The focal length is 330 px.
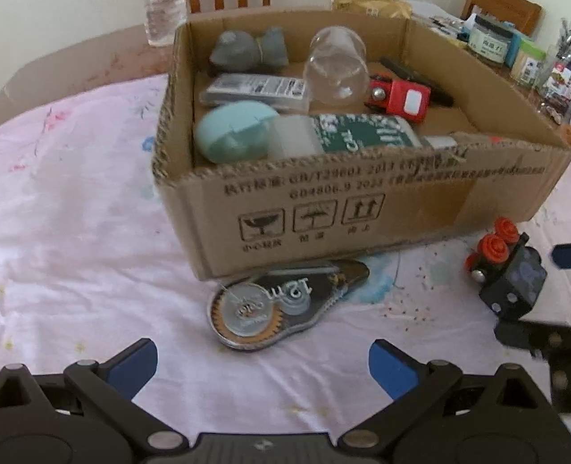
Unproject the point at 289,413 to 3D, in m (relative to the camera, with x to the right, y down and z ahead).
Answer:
(0.003, 0.083, 0.137)

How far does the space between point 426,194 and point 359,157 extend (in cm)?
5.1

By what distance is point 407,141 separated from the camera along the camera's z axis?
6.83 inches

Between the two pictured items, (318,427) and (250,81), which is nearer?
(318,427)

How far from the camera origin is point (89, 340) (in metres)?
0.151

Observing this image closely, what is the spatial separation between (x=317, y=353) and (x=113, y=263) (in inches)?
5.06

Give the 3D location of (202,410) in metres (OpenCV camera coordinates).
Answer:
(-0.038, 0.083, 0.136)

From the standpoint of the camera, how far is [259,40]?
0.887 ft

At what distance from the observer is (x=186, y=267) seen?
0.182 m

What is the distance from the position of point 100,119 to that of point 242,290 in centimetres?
23.7

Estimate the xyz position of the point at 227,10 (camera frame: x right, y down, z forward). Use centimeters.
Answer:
(-9.9, -42.1, 52.1)

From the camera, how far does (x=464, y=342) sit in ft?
0.524

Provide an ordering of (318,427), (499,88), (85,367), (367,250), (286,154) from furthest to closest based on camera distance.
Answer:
(499,88), (367,250), (286,154), (318,427), (85,367)

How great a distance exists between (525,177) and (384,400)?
0.151 m

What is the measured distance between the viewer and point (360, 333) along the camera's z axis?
16.3 cm

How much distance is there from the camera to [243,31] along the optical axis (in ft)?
0.865

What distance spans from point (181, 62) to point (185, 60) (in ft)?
0.111

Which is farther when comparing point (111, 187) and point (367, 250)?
point (111, 187)

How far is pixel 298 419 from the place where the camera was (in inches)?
5.33

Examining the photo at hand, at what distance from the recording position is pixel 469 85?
250mm

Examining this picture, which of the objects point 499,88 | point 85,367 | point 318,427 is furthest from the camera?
point 499,88

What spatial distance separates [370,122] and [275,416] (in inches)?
6.37
